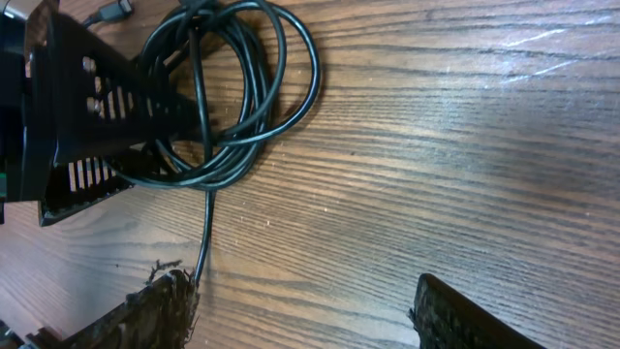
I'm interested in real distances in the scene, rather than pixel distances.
Euclidean distance pixel (598, 15) to pixel (211, 174):
187 mm
Euclidean distance pixel (357, 174) to pixel (64, 110):
130 mm
Euclidean distance pixel (399, 156) to pixel (468, 50):
53 mm
pixel (297, 82) camera range:
174 mm
depth at pixel (64, 110):
121 mm
pixel (399, 156) distance from viewpoint:
150 mm
